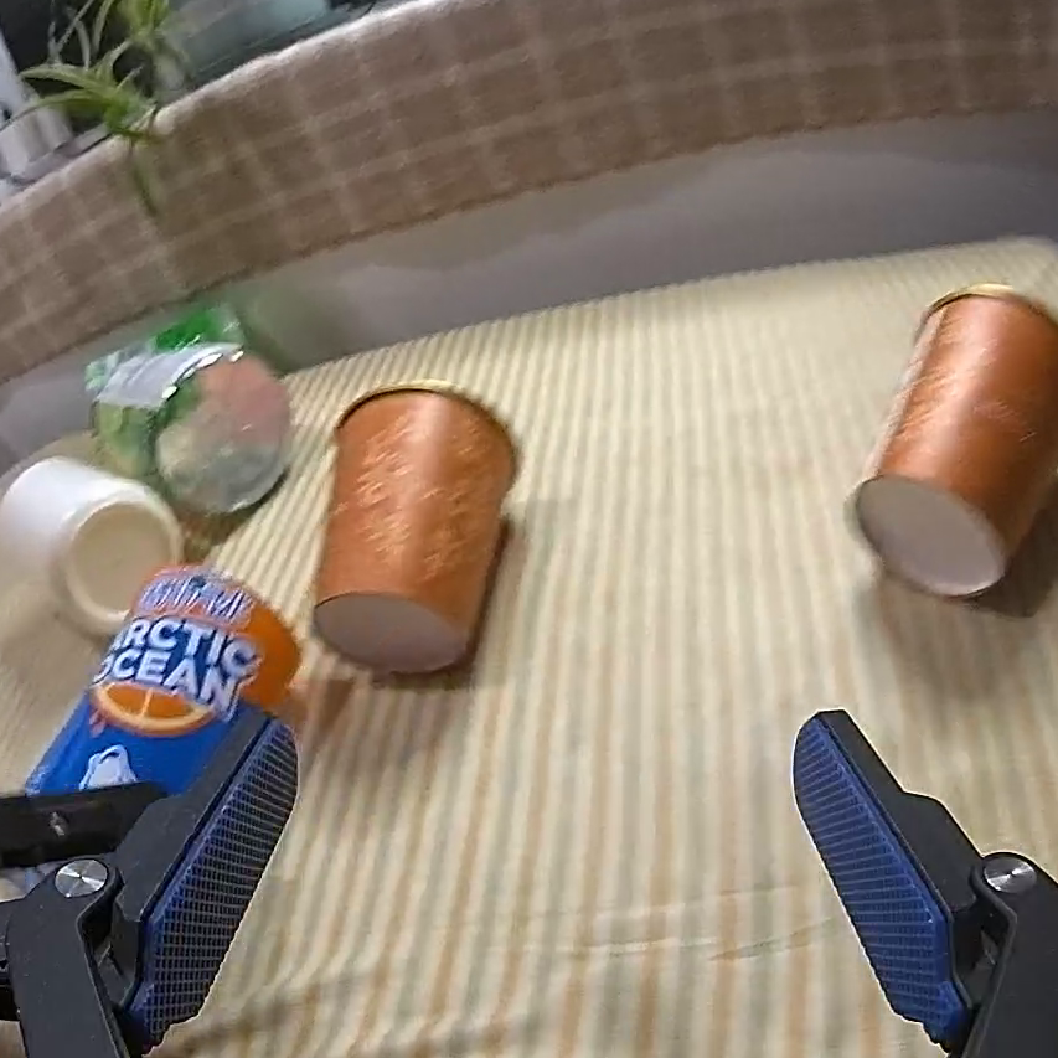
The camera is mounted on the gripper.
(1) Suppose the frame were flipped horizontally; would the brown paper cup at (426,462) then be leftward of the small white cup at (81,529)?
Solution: yes
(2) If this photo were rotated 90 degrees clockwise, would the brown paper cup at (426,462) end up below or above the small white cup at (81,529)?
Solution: below
